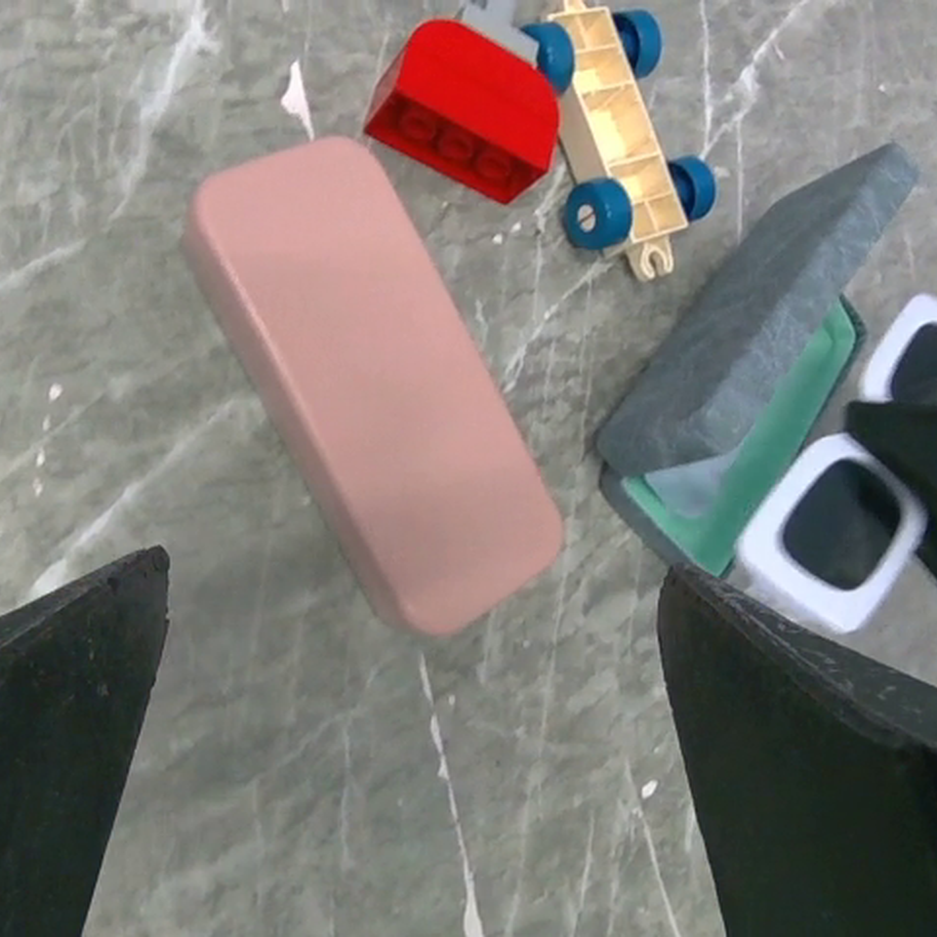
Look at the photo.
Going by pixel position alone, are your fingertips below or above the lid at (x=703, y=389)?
below
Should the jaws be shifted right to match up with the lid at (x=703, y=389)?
yes
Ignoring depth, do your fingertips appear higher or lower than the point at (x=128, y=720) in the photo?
higher
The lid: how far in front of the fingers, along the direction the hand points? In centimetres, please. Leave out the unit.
12
